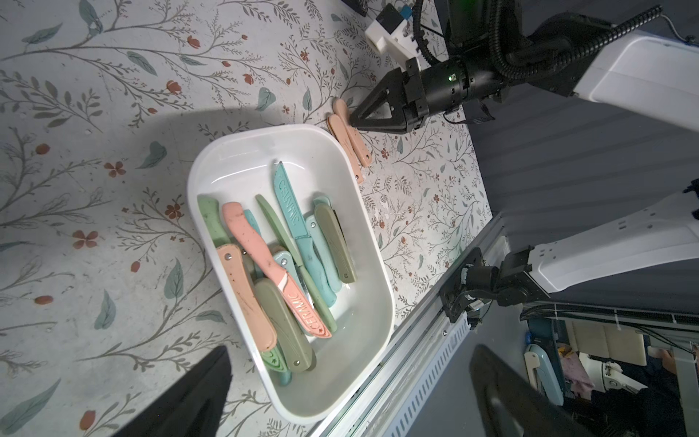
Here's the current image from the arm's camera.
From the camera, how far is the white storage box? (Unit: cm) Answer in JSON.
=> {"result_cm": 25.2}
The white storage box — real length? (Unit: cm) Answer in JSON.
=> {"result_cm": 24.6}
